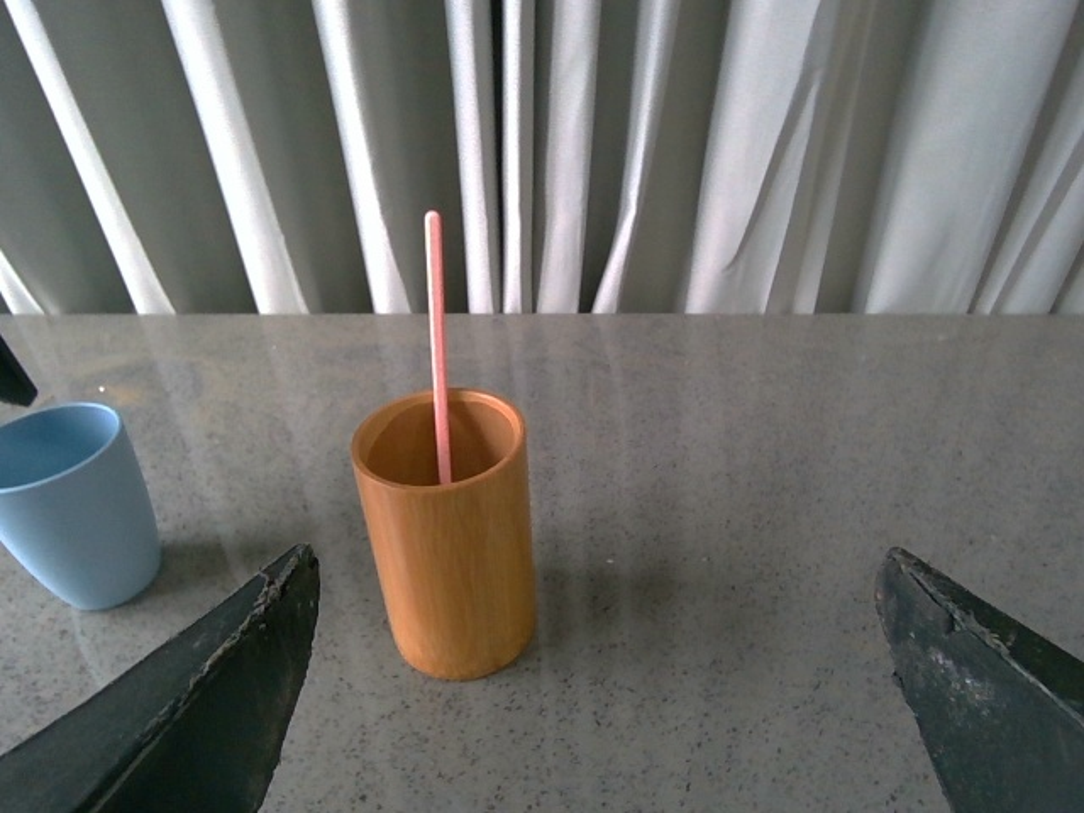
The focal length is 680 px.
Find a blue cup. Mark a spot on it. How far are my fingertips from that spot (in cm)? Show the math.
Where the fingertips would meet: at (594, 564), depth: about 10.0 cm
Blue cup: at (77, 515), depth: about 34.5 cm
Ahead = object depth - fingertip depth = 34.5 - 10.0 = 24.5 cm
Right of the fingertips: about -24.8 cm
Down from the fingertips: about 3.1 cm
Straight-line distance = sqrt(ahead^2 + right^2 + down^2) = sqrt(24.5^2 + (-24.8)^2 + 3.1^2) = 35.0 cm
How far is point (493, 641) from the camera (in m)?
0.340
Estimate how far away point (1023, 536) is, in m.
0.428
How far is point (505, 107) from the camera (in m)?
0.589
